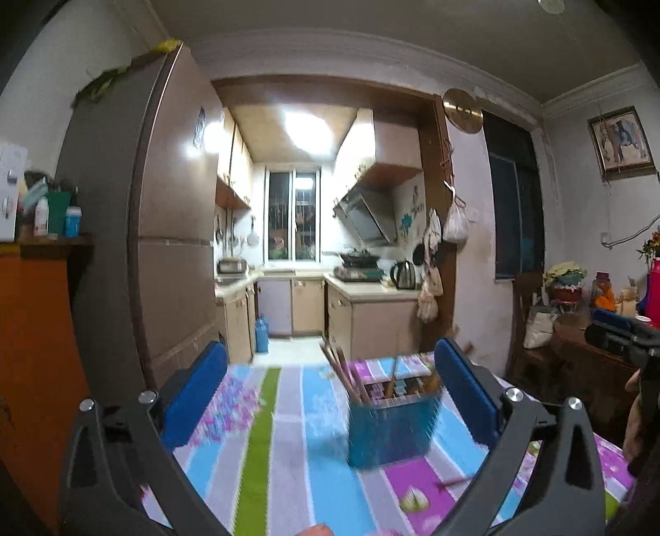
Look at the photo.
**Find the distance between the ceiling light at (307, 130) and the camera. Reply in plain English.**
In this image, the depth of the ceiling light at (307, 130) is roughly 2.34m.

**does the surface at (356, 103) sit closer to the lens than the fridge at (173, 215) does
(yes/no)**
no

**Who is nearer to the camera, the surface at (315, 188) or the surface at (409, 139)? Reply in plain English.**
Comparing the surface at (315, 188) and the surface at (409, 139), the smaller distance from the camera belongs to the surface at (409, 139).

**How far off is the surface at (315, 188) from the fridge at (173, 215)? Reply in plain English.**
Straight-line distance, the fridge at (173, 215) to the surface at (315, 188): 2.98m.

**Tell me the distance from the viewpoint to the surface at (465, 261). Reply in plain English.**
The surface at (465, 261) appears at a camera distance of 1.38m.

**For the surface at (258, 305) and the surface at (324, 374), whose distance to the camera is larger? Reply in plain English.**
Comparing the surface at (324, 374) and the surface at (258, 305), the more distant object is the surface at (258, 305).

**What's the range from the camera to the surface at (348, 58)? Reply in plain English.**
The surface at (348, 58) has a depth from the camera of 1.19m.

